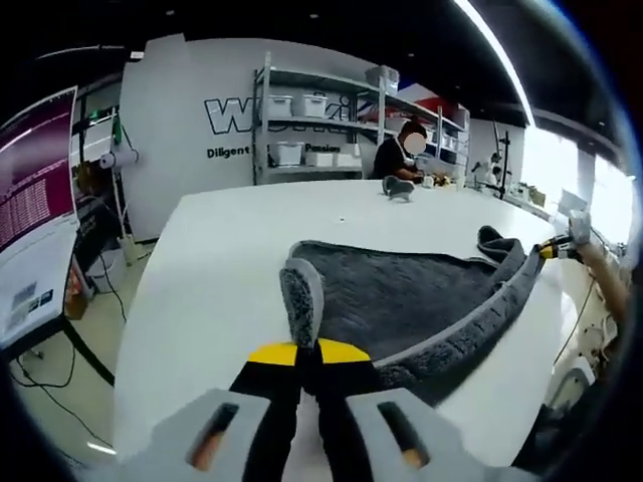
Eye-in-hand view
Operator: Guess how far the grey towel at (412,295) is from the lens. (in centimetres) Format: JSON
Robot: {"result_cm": 27.3}
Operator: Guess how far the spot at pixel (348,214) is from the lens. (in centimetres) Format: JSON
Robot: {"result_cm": 61.5}
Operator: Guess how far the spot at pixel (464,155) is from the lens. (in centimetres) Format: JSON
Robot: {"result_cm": 373.7}
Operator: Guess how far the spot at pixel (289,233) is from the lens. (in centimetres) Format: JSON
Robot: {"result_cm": 47.8}
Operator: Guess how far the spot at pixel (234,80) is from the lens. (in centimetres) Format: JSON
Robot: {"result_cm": 184.0}
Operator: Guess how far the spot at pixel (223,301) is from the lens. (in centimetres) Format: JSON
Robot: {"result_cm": 26.7}
